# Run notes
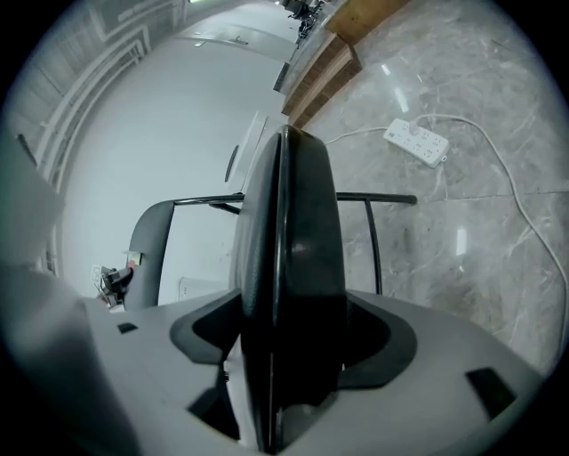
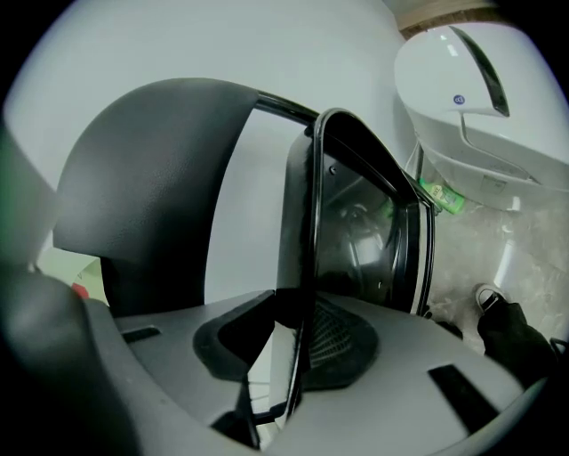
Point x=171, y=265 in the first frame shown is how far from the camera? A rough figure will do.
37 inches
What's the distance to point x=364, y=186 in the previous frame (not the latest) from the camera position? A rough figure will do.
19 inches
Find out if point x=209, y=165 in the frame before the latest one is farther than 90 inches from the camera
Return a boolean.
false
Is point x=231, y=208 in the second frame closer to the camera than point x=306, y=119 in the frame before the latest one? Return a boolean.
true
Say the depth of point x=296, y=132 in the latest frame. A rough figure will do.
9 inches
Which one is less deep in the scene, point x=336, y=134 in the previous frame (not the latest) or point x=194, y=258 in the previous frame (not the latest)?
point x=336, y=134 in the previous frame (not the latest)
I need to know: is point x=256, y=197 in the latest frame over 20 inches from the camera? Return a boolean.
false
